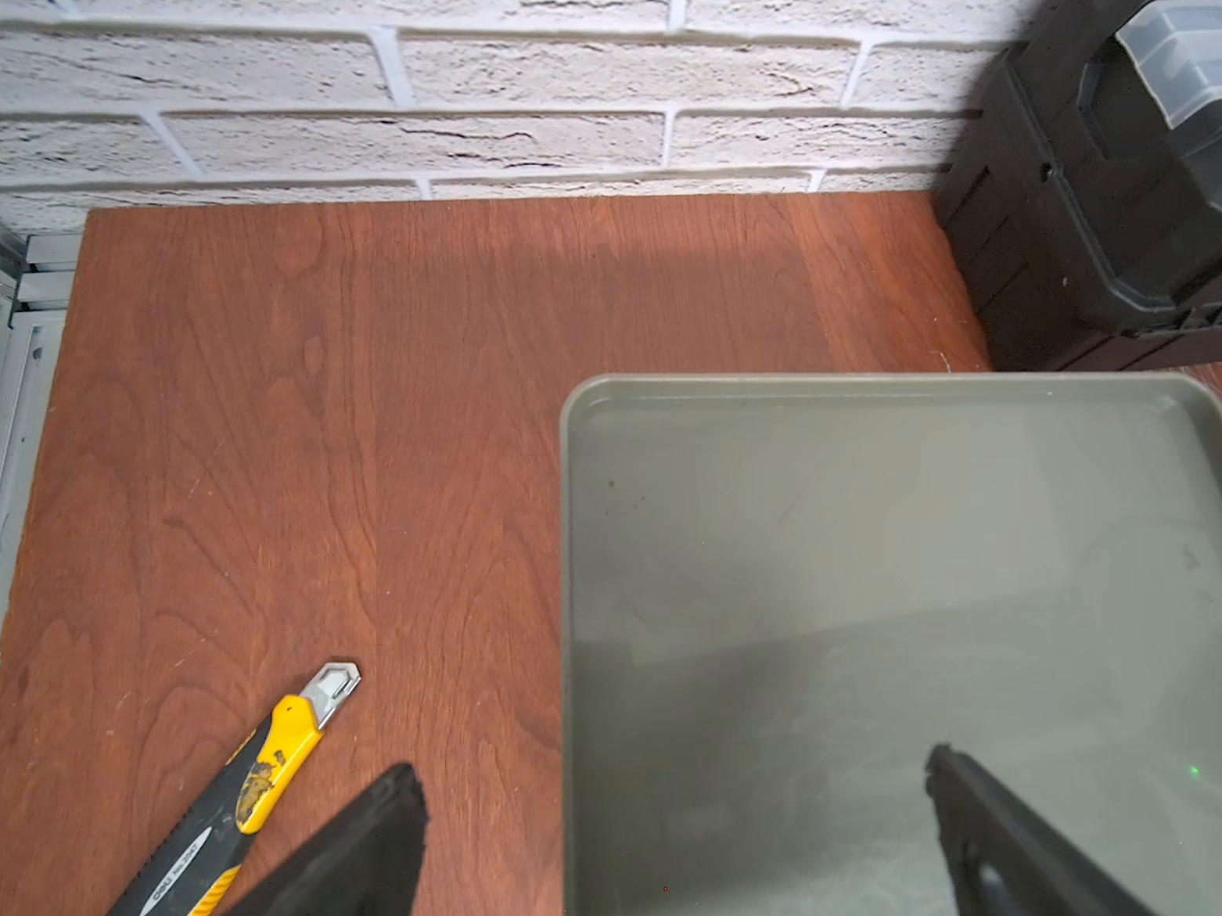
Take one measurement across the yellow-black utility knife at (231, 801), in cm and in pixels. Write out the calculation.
Actual size ~ 3.2 cm
Endpoints: (209, 784), (262, 825)
Size in pixels = sqrt((262 - 209)**2 + (825 - 784)**2) = 67 px
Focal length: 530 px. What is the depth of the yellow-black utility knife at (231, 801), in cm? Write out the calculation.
Distance from the camera = focal length * actual size / size in pixels = 530 * 3.2 / 67 = 25.3 cm
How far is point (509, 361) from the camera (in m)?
0.377
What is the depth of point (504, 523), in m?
0.339
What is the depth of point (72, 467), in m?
0.317
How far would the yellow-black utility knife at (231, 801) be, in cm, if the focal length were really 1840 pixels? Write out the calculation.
Distance from the camera = focal length * actual size / size in pixels = 1840 * 3.2 / 67 = 87.9 cm
